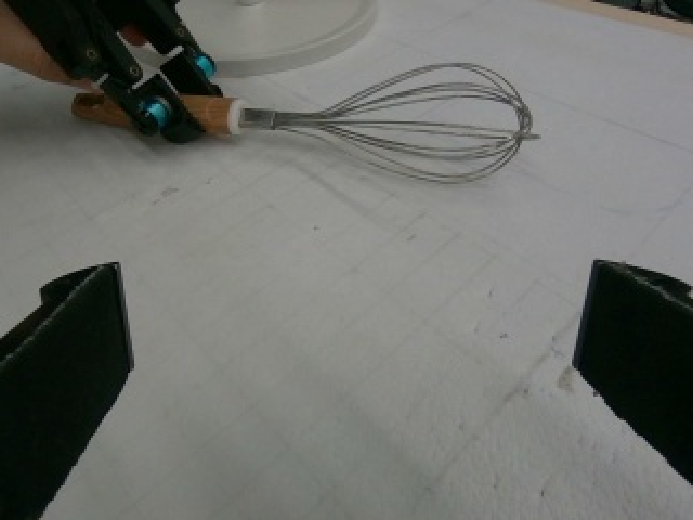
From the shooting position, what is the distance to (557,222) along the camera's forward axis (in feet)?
0.727

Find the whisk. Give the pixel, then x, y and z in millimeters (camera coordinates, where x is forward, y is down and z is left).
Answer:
[427, 120], at (279, -81, -46)

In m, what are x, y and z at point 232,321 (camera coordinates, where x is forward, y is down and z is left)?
(0.184, 0.025, 0.045)

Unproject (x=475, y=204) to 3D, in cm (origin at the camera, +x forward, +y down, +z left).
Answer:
(23.0, -2.6, -6.0)

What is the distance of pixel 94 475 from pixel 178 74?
21.6 cm

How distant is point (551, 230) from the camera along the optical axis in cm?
21.8

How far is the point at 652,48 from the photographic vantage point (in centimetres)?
33.3

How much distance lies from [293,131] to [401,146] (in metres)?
0.063

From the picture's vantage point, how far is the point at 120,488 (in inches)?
5.55

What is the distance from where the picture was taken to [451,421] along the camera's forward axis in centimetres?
15.8

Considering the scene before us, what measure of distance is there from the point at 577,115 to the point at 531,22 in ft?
0.425

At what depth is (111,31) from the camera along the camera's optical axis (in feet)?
0.713

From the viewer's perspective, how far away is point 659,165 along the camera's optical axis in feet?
0.817

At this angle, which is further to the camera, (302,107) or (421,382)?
(302,107)

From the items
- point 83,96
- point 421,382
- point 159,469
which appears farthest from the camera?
point 83,96

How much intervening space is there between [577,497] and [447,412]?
4.2cm

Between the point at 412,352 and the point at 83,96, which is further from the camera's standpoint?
the point at 83,96

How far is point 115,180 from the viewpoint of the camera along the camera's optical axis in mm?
244
